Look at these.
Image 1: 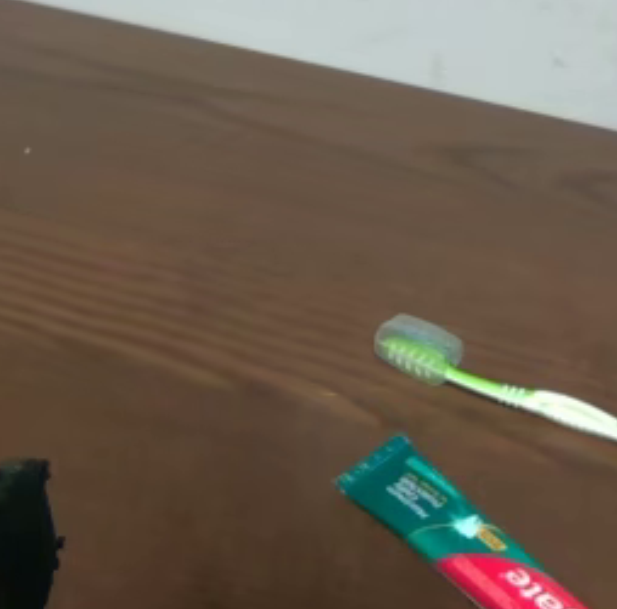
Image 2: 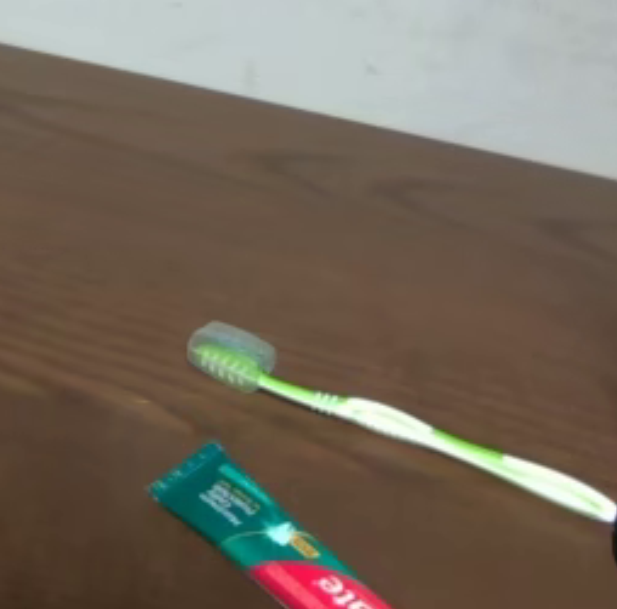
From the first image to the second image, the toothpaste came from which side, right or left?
Right.

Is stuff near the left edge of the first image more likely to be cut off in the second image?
Yes.

